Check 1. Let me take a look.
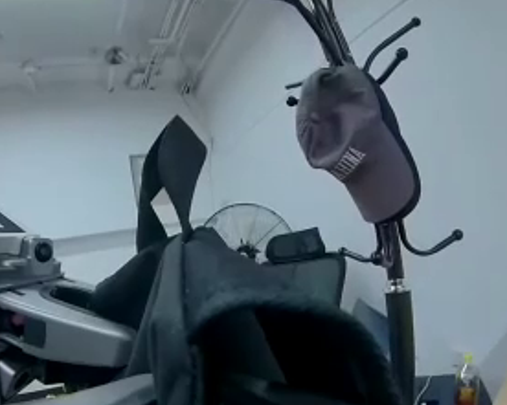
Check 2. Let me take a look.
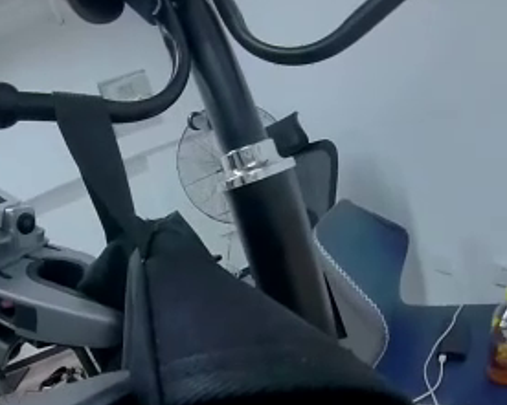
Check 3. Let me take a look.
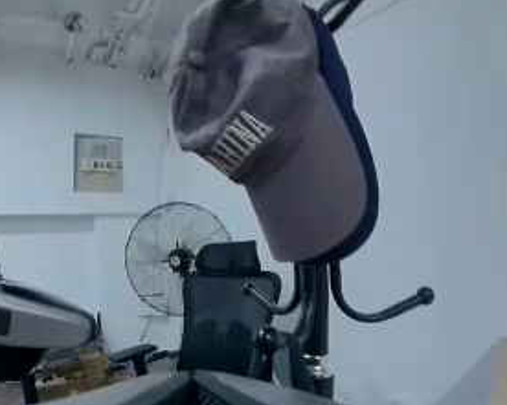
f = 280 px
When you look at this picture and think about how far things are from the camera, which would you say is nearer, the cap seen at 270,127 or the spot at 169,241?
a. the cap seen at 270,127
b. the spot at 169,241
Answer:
a
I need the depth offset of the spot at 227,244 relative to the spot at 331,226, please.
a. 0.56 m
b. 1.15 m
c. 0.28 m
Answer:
b
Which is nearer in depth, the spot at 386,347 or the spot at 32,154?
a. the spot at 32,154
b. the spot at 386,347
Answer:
b
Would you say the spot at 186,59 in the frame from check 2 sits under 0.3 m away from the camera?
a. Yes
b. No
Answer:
a
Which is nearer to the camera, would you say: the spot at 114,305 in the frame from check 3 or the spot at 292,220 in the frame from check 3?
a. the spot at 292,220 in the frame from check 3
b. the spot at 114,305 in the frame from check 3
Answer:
a
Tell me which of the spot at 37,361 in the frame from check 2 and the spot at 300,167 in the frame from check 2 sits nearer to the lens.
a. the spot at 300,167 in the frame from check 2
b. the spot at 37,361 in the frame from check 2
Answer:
a
